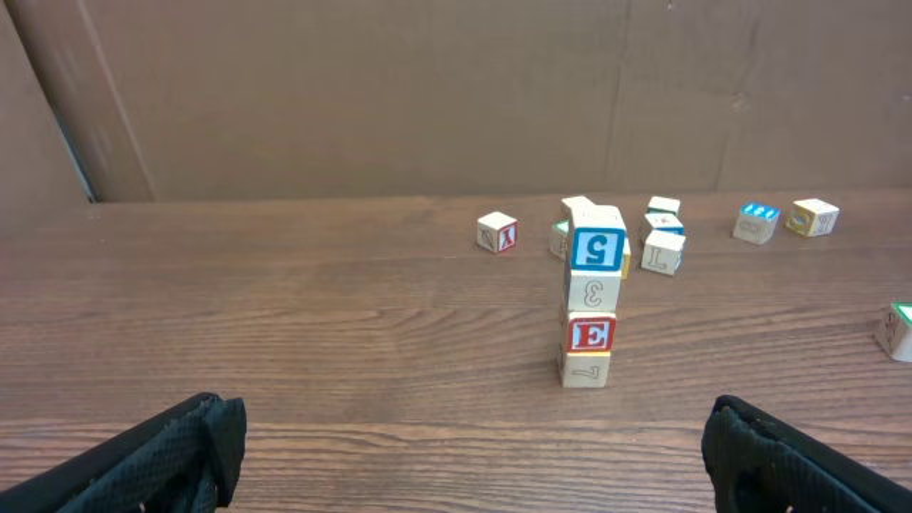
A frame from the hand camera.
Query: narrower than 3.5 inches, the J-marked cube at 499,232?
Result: Yes
